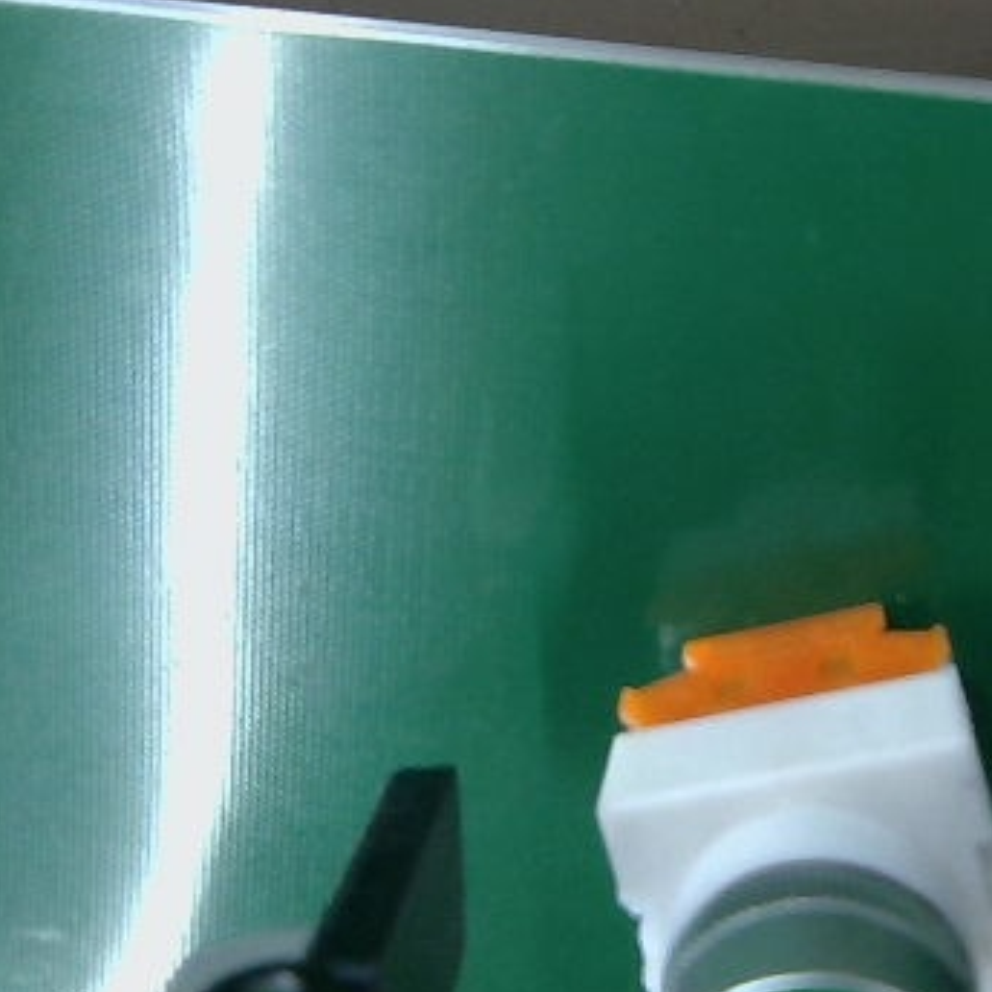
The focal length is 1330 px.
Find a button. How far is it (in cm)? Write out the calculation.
Pixel: (808, 837)
Edges: (613, 873), (989, 798)
Size in pixels = √((989 − 613)² + (873 − 798)²) = 383 px
Real size ≈ 4.1 cm
Depth = focal length × real size / size in pixels = 1330 × 4.1 / 383 = 14.2 cm
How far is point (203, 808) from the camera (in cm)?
17.4
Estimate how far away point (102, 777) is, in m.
0.174
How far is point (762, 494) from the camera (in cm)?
16.0
